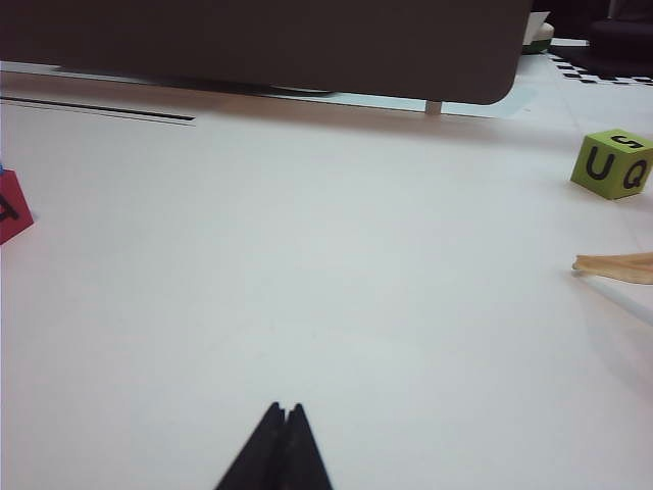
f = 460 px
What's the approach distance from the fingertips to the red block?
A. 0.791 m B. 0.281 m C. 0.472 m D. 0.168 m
B. 0.281 m
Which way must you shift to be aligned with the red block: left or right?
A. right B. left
B. left
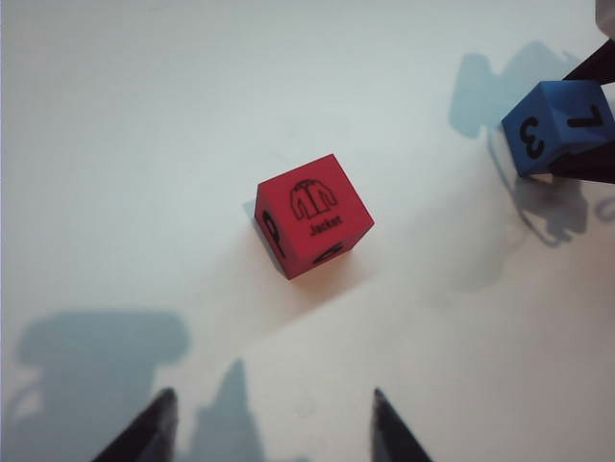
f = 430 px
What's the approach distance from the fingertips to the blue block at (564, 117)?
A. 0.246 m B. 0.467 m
A. 0.246 m
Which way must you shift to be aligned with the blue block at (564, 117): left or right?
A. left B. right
B. right
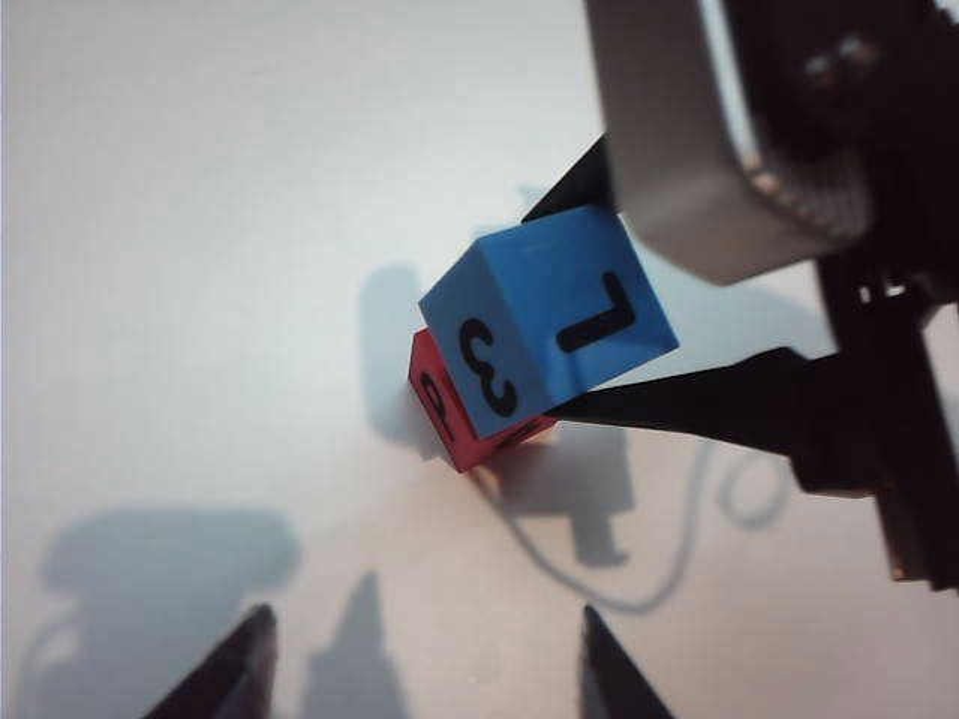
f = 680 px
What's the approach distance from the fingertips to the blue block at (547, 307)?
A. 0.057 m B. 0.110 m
B. 0.110 m
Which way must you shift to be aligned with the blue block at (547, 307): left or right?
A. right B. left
A. right
